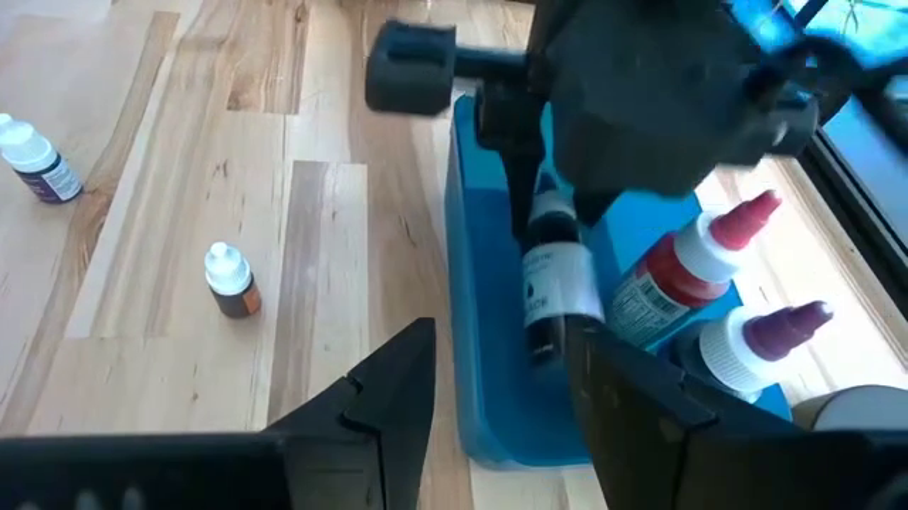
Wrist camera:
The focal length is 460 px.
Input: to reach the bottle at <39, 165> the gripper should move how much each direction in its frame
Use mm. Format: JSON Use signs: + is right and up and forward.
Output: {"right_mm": -207, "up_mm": 21, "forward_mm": 116}
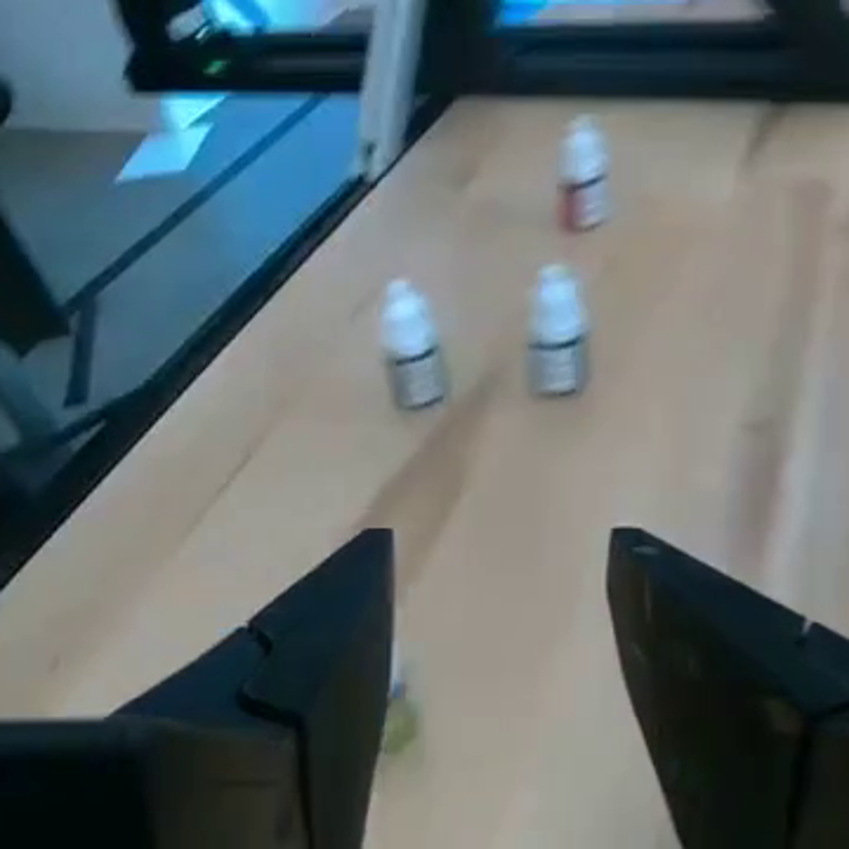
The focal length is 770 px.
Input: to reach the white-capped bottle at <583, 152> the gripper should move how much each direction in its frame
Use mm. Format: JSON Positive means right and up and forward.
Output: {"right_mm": 52, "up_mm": 50, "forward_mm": 262}
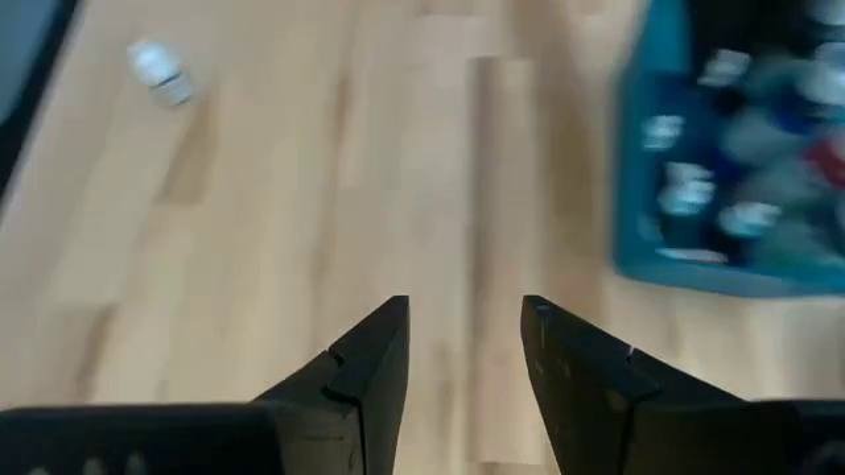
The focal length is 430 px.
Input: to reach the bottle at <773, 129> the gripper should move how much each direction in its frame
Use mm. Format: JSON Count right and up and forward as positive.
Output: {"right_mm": 181, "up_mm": 29, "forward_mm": 149}
